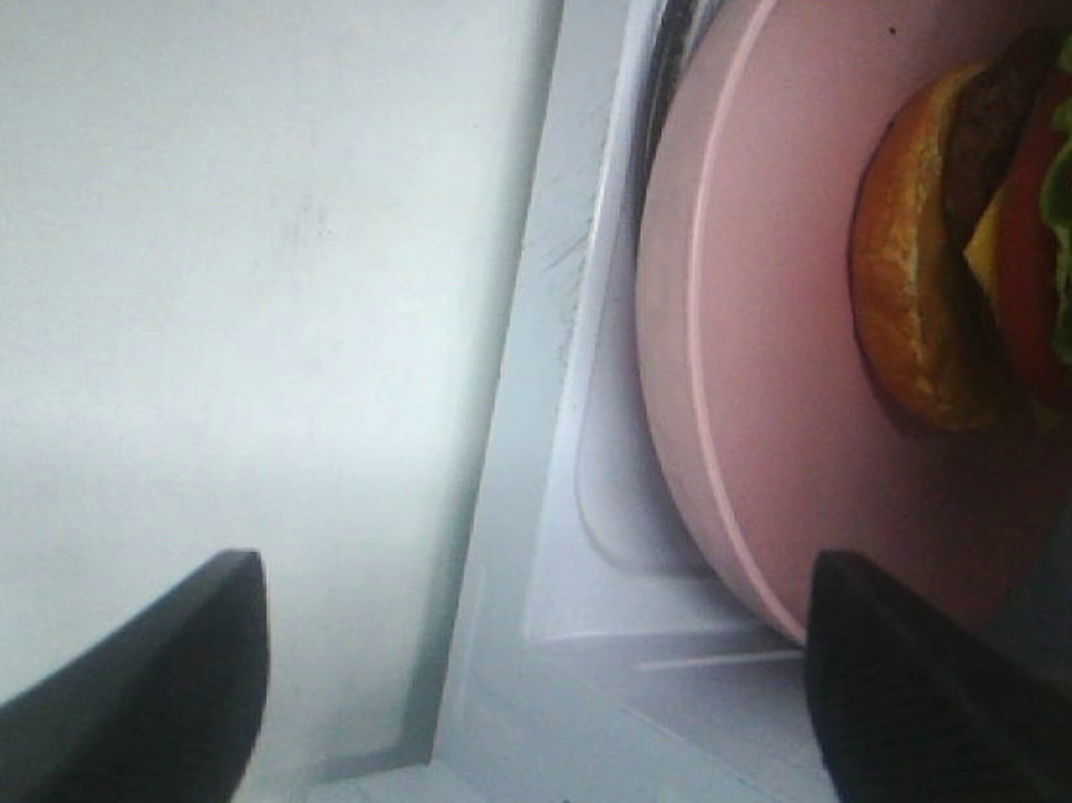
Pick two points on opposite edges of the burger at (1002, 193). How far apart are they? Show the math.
Real size ≈ 10.2 cm
Opposite edges: (1002, 52), (1002, 424)
Size in the image = 424 - 52 = 372 px
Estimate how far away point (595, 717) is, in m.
0.208
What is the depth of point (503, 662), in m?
0.232
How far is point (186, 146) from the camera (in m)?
0.216
